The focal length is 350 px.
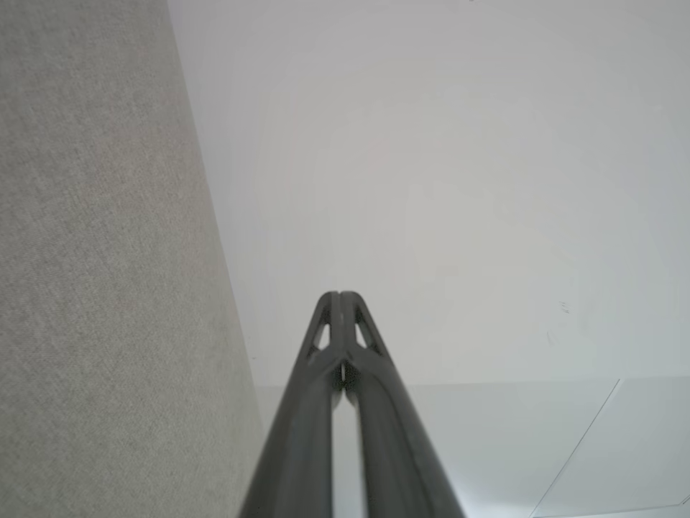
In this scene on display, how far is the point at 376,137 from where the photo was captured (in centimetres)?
54.3

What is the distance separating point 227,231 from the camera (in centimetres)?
61.7

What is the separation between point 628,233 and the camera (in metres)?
0.559

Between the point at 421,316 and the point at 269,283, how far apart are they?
300 mm

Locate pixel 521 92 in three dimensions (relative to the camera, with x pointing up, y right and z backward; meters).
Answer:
(0.230, 0.244, -0.489)

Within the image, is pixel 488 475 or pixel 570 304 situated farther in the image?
pixel 488 475

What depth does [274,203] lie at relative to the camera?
1.952 ft

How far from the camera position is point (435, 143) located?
0.542 metres

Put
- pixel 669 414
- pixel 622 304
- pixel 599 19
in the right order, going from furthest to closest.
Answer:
pixel 669 414, pixel 622 304, pixel 599 19

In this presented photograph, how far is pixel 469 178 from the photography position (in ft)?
1.834

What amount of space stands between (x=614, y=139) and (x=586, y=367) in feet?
1.548

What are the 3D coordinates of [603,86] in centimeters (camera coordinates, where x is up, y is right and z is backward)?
(23.0, 34.5, -46.5)

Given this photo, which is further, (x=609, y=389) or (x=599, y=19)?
(x=609, y=389)

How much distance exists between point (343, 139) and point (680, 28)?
1.507ft

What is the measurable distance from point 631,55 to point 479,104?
194mm

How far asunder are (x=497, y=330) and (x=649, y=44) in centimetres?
49.0

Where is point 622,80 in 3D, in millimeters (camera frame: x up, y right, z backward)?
(238, 367, -460)

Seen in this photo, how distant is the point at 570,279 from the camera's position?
61.2 cm

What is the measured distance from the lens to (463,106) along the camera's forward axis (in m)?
0.515

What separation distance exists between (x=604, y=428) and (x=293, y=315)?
817 millimetres

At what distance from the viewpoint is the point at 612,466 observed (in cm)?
90.7

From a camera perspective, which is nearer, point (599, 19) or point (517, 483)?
point (599, 19)

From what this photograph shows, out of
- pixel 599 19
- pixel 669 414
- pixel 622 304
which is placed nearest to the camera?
pixel 599 19
